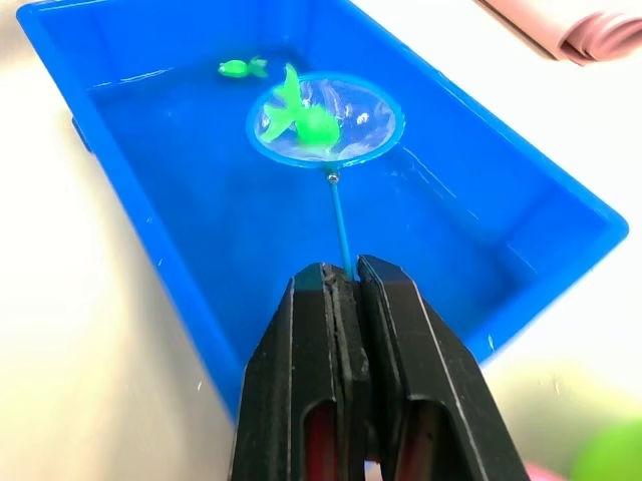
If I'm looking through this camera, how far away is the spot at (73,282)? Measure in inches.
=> 8 inches.
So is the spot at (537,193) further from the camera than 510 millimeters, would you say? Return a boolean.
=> False
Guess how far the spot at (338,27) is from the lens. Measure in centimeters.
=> 29 centimeters.
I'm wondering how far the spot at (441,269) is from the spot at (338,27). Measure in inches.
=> 7 inches.
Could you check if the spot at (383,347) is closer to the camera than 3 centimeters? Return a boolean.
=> False
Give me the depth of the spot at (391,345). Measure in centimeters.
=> 6 centimeters.
